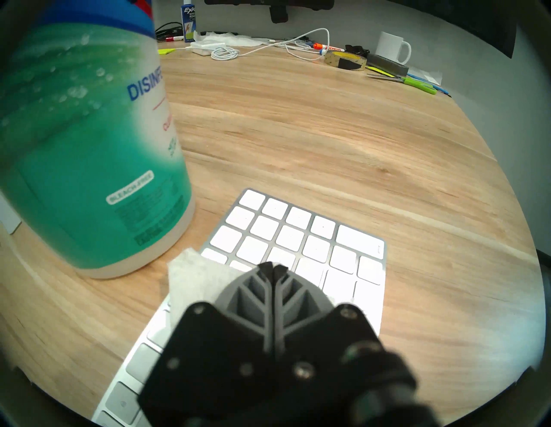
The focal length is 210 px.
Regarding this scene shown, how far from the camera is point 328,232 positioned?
146 mm

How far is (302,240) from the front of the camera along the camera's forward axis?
14.0cm

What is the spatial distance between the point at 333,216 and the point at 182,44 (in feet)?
2.868

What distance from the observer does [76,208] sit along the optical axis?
0.075 m

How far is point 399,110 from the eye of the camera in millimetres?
331

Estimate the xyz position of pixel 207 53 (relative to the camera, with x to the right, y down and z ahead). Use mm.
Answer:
(-177, -420, 501)

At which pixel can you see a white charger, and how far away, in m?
(209, 47), 0.492 m

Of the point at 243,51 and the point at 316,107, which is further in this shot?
the point at 243,51

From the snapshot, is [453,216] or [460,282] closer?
[460,282]

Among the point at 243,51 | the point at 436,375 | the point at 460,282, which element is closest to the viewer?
the point at 436,375

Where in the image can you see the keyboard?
(300,235)

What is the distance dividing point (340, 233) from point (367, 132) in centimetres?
18.1

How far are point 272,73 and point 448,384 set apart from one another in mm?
510

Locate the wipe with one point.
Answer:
[191, 280]

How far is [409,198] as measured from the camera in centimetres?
18.4

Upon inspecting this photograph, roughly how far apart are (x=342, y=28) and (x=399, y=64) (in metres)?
0.340

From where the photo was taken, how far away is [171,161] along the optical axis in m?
0.108

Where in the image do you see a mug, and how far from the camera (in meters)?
(390, 45), 0.564 meters

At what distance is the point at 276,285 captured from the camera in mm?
100

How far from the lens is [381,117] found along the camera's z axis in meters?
0.299

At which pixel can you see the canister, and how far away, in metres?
(88, 149), 0.066 metres

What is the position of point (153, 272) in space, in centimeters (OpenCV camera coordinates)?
(-7.6, 3.8, 12.4)
